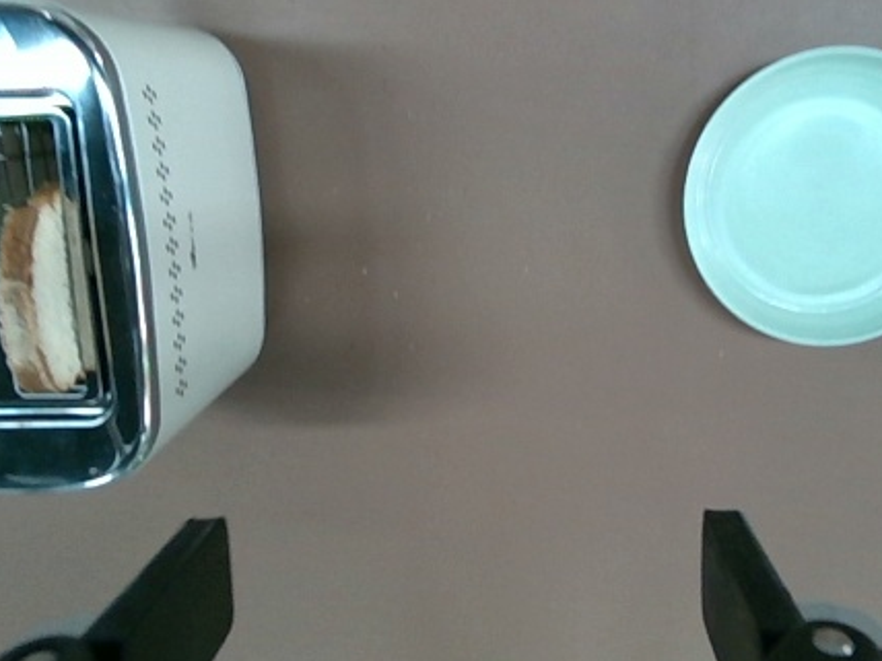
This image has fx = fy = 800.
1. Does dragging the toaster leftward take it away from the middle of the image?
yes
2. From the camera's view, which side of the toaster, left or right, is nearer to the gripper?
right
